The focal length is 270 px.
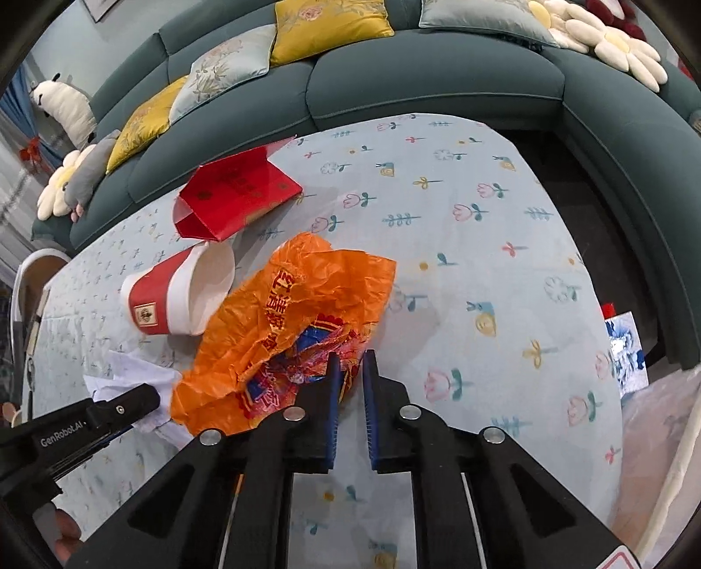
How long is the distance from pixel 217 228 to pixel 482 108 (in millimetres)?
685

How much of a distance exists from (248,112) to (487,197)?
0.654 m

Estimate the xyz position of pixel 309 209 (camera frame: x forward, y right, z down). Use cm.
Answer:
(19.6, -3.2, -6.4)

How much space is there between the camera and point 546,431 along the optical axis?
9.3 cm

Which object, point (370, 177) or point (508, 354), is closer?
point (508, 354)

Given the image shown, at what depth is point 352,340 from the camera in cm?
12.3

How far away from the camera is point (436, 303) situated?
0.139 metres

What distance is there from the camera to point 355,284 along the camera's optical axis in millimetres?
126

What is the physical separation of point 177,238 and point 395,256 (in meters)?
0.226

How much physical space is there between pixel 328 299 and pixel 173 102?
1.134 metres

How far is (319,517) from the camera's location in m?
0.103

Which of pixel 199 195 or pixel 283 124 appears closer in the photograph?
pixel 199 195

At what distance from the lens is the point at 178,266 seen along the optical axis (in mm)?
152

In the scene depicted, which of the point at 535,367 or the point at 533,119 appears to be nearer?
the point at 535,367

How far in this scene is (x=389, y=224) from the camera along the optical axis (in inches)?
6.70

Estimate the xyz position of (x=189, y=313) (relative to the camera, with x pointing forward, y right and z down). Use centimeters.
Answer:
(13.7, -9.5, 1.1)

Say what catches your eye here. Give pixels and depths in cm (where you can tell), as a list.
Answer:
- orange plastic bag (298, 298): 12.2 cm
- red paper bag (237, 197): 17.2 cm
- dark green sofa (438, 75): 44.9 cm
- white trash bag (657, 429)

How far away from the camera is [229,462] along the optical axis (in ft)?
0.204
